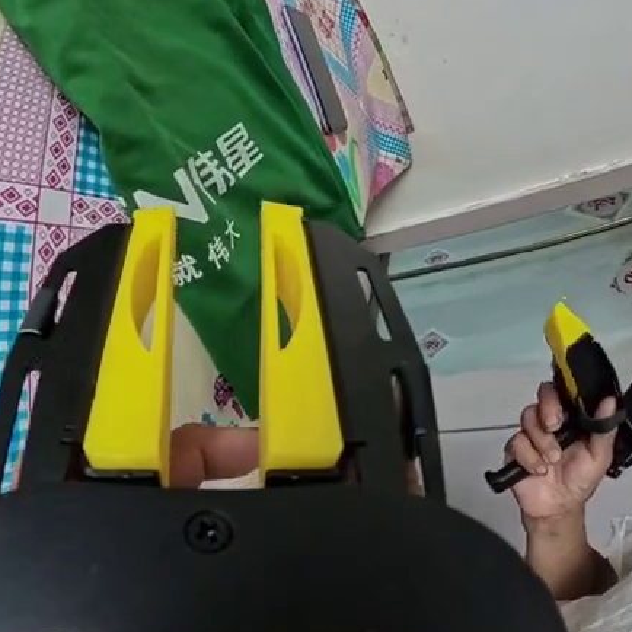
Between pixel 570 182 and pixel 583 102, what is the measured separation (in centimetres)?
18.4

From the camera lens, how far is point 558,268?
8.052 feet

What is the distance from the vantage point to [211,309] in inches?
10.34

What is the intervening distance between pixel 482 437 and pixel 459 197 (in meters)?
1.321

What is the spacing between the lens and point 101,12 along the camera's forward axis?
178 millimetres

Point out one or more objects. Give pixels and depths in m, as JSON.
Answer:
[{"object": "green t-shirt", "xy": [147, 51], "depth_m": 0.217}]

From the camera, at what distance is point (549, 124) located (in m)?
0.777

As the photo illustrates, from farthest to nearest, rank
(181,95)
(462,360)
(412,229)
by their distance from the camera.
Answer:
1. (462,360)
2. (412,229)
3. (181,95)

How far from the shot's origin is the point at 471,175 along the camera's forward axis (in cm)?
91.1

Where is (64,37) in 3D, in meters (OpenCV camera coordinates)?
(-0.131, -0.146, 0.156)

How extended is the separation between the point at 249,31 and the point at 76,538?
0.419m

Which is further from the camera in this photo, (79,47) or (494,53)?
(494,53)

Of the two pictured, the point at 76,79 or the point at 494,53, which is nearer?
the point at 76,79

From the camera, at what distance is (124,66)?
0.188 meters

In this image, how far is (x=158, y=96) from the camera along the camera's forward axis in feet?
0.727

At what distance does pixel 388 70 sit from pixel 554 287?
6.998ft

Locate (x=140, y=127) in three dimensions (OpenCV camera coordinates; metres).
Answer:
(-0.094, -0.100, 0.192)

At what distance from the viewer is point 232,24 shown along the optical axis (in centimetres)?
28.7
